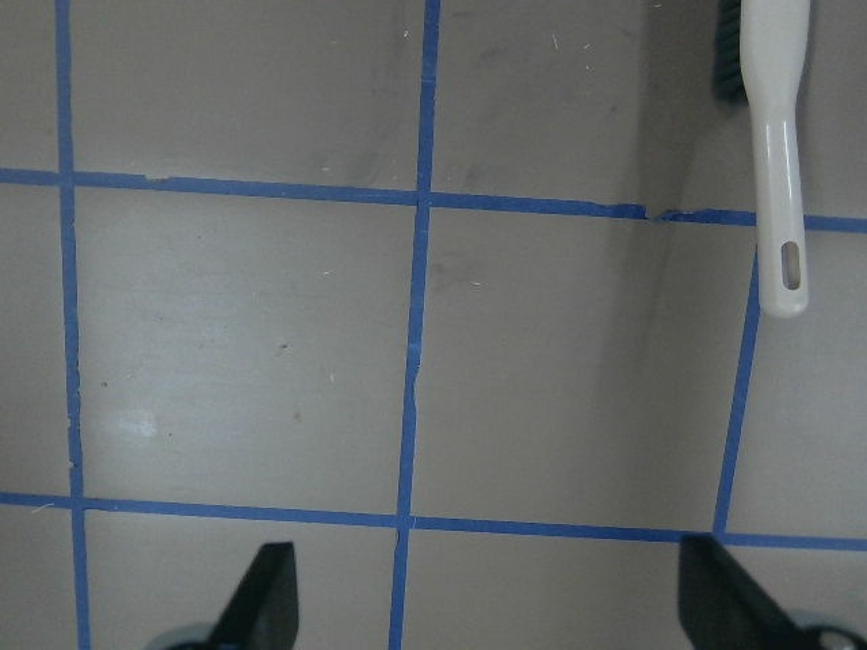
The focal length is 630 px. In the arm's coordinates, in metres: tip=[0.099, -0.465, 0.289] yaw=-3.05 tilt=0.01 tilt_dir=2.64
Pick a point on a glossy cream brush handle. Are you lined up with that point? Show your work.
Glossy cream brush handle: pixel (775, 26)
Going straight down, the gripper lands at: (453, 363)
Error right in the image ≈ 0.187 m
Error up in the image ≈ 0.202 m
Image right, in the arm's axes = (cos(yaw), sin(yaw)) = (cos(-3.05), sin(-3.05)) = (-0.996, -0.091)
Image up, in the arm's axes = (-sin(yaw), cos(yaw)) = (0.091, -0.996)
Move = error right × image right + error up × image up = 0.187 × (-0.996, -0.091) + 0.202 × (0.091, -0.996) = (-0.168, -0.218) m
Goal = tip + move = (0.099, -0.465) + (-0.168, -0.218) = (-0.069, -0.683) m
Distance to move = √((-0.168)² + (-0.218)²) = 0.275 m
Lined up (within 0.02 m)? 0.275 ≥ 0.02, so no
